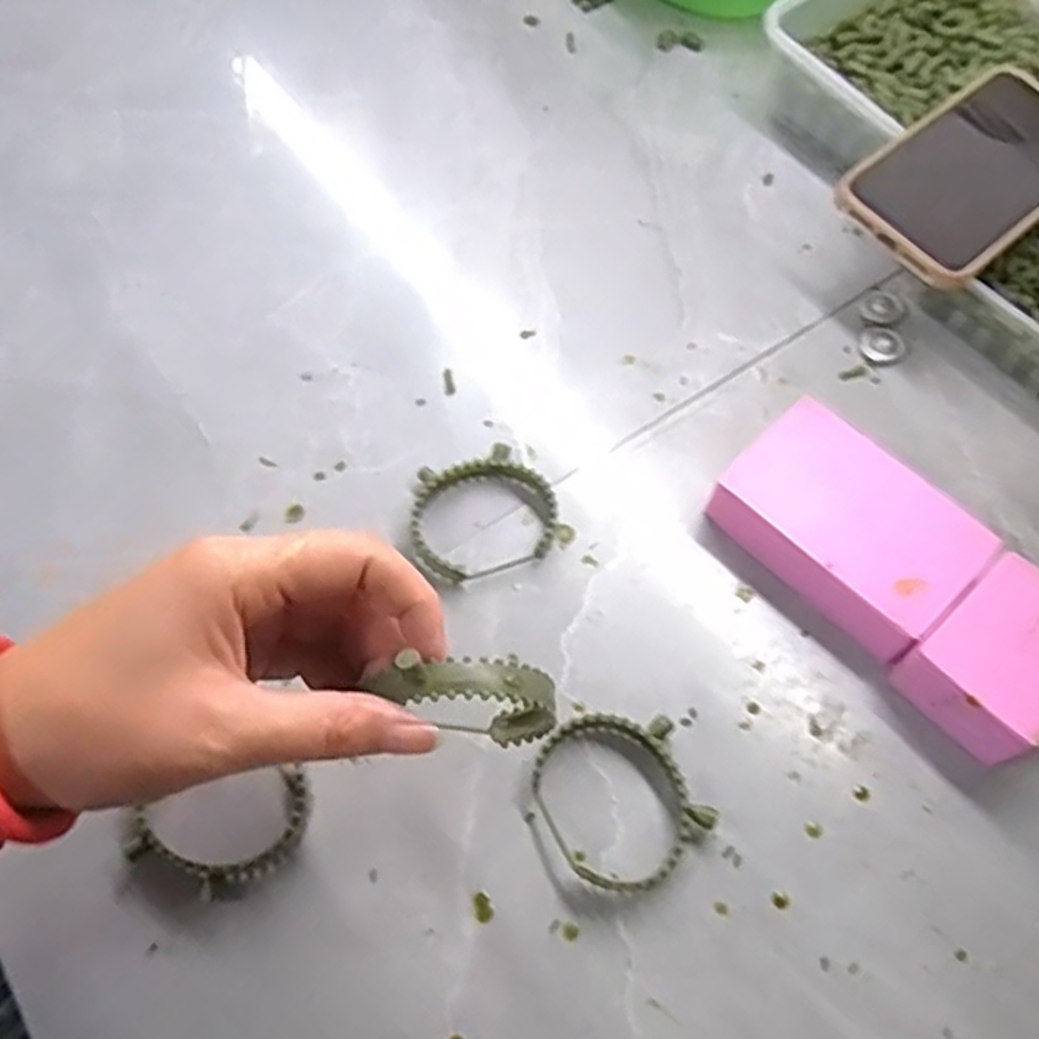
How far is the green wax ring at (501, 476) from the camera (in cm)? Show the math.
Opposite edges: (409, 539), (555, 494)
Physical span ≈ 7.1 cm
Span in pixels = √((555 − 409)² + (539 − 494)²) = 153 px
Focal length ≈ 890 px
Distance = focal length × physical span / span in pixels = 890 × 7.1 / 153 = 41.3 cm
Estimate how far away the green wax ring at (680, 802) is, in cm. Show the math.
Opposite edges: (575, 717), (665, 880)
Physical span ≈ 7.3 cm
Span in pixels = √((665 − 575)² + (880 − 717)²) = 186 px
Distance = focal length × physical span / span in pixels = 890 × 7.3 / 186 = 34.9 cm
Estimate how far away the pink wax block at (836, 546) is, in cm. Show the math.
Opposite edges: (750, 444), (953, 606)
Physical span ≈ 11.6 cm
Span in pixels = √((953 − 750)² + (606 − 444)²) = 260 px
Distance = focal length × physical span / span in pixels = 890 × 11.6 / 260 = 39.7 cm
